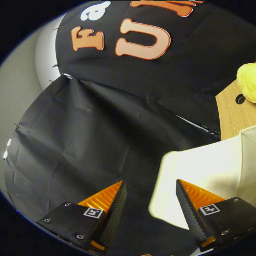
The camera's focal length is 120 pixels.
**Question:** What's the camera depth reading for the wooden table seen at (238,117)? Tell me briefly.
**Answer:** I'd estimate 29.7 cm.

**Question:** Kindly provide the distance between the surface at (100,160) and the wooden table seen at (238,117). Tell me briefly.
**Answer:** It comes to 70.6 cm.

**Question:** Give the depth of the surface at (215,76) relative to the camera. Tell me briefly.
**Answer:** About 43.2 cm.

**Question:** What distance is the surface at (100,160) from the camera at? Tell me briefly.
**Answer:** Approximately 60.9 cm.

**Question:** The surface at (106,161) is how far from the camera? Tell me briefly.
**Answer:** Depth: 60.7 cm.

**Question:** Which is nearer to us in this shot, the surface at (150,169) or the surface at (173,122)? Tell me briefly.
**Answer:** That would be the surface at (150,169).

**Question:** Depth reading at the surface at (62,168)? Tell me briefly.
**Answer:** It's roughly 59.8 cm from the lens.

